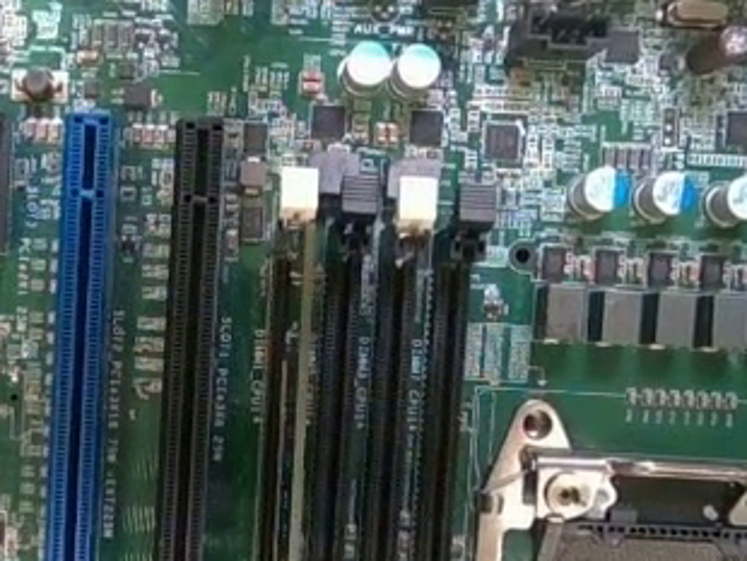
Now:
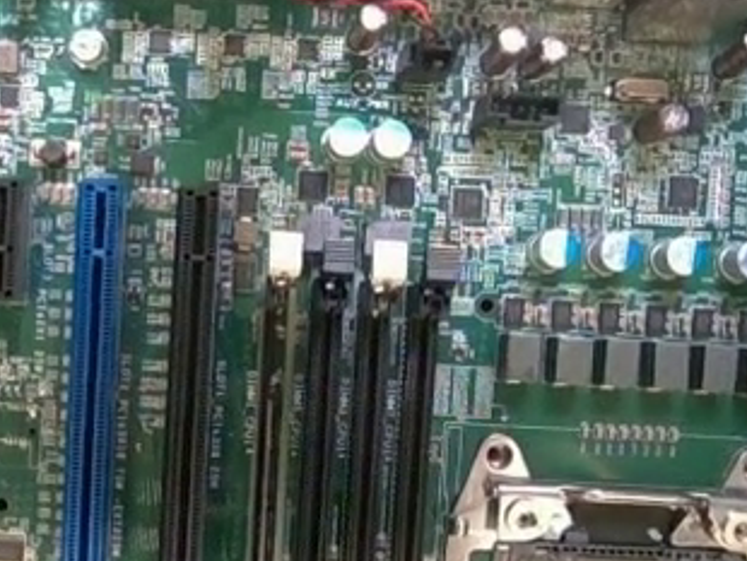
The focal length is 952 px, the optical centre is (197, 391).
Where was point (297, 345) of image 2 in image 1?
[313, 299]
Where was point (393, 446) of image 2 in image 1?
[419, 413]
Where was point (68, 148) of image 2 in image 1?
[54, 79]
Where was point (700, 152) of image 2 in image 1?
out of view
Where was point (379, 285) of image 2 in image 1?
[405, 229]
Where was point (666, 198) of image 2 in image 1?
[723, 136]
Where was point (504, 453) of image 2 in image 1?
[542, 422]
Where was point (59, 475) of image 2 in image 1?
[43, 446]
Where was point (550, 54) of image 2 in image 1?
out of view
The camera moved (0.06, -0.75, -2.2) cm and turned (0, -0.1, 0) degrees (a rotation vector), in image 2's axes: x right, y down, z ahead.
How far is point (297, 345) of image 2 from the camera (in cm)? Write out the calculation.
Match in image 1: (313, 299)
Lens distortion: small
With the camera's turn undone = (313, 299) rotated by (0, 0.1, 0) degrees = (315, 299)
Shift in y = 299 - 345 = -46 px
Pixels from centre = 299 - 391 = -92 px
Depth = (focal length × move down - pixels from centre × move ahead) / shift = (952 × (-0.75) - (-92) × (-2.2)) / (-46) = (-714 - 202.4) / (-46) = -916.4 / (-46) = 19.9 cm
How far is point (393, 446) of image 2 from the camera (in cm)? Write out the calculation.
Match in image 1: (419, 413)
Lens distortion: small
With the camera's turn undone = (419, 413) rotated by (0, 0.1, 0) degrees = (421, 413)
Shift in y = 413 - 446 = -33 px
Pixels from centre = 413 - 391 = 22 px
Depth = (focal length × move down - pixels from centre × move ahead) / shift = (952 × (-0.75) - 22 × (-2.2)) / (-33) = (-714 - (-48.4)) / (-33) = -665.6 / (-33) = 20.2 cm
